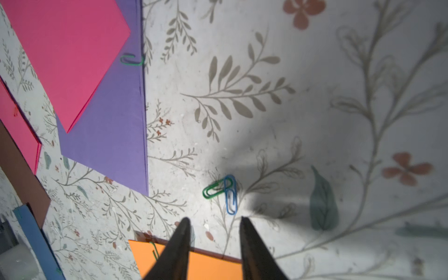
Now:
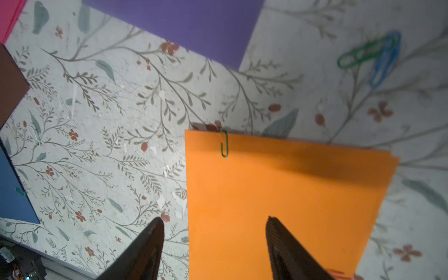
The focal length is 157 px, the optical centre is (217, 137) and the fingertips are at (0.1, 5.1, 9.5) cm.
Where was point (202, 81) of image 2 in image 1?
[131, 202]
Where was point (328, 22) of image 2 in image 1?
[186, 166]
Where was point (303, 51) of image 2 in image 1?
[180, 185]
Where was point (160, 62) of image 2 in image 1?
[107, 188]
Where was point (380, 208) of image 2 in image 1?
out of view
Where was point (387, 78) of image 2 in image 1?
[240, 207]
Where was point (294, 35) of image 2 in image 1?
[170, 173]
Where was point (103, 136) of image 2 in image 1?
[91, 235]
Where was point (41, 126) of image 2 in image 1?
[60, 225]
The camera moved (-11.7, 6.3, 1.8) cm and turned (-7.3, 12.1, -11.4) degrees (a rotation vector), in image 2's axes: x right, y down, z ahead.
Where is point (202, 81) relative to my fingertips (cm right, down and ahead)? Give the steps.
In image 1: (131, 202)
Lens distortion: small
With the camera's turn undone = (131, 202) rotated by (7.3, -12.1, 11.4) degrees = (75, 165)
Shift in x = 75 - 202 = -127 px
Pixels from centre = 75 - 217 = -142 px
Depth = (focal length * move right - pixels from centre * move ahead) / shift = (157 * (-11.7) - (-142) * 1.8) / (-127) = (-1836.9 - (-255.6)) / (-127) = -1581.3 / (-127) = 12.5 cm
Right of the camera: about -1.1 cm
Down from the camera: about -4.2 cm
Offset = (right, down, depth) - fingertips = (-1.1, -4.2, 12.5) - (0.1, 5.1, 9.5) = (-1.2, -9.3, 3.0) cm
Is that point where the fingertips would close? no
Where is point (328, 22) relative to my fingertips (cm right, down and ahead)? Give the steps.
In image 1: (186, 166)
Lens distortion: small
With the camera's turn undone = (186, 166) rotated by (7.3, -12.1, 11.4) degrees = (147, 137)
Shift in x = 147 - 328 = -181 px
Pixels from centre = 147 - 217 = -70 px
Depth = (focal length * move right - pixels from centre * move ahead) / shift = (157 * (-11.7) - (-70) * 1.8) / (-181) = (-1836.9 - (-126)) / (-181) = -1710.9 / (-181) = 9.5 cm
Right of the camera: about 6.7 cm
Down from the camera: about -6.5 cm
Offset = (right, down, depth) - fingertips = (6.7, -6.5, 9.5) - (0.1, 5.1, 9.5) = (6.6, -11.6, 0.0) cm
Is that point where the fingertips would close? no
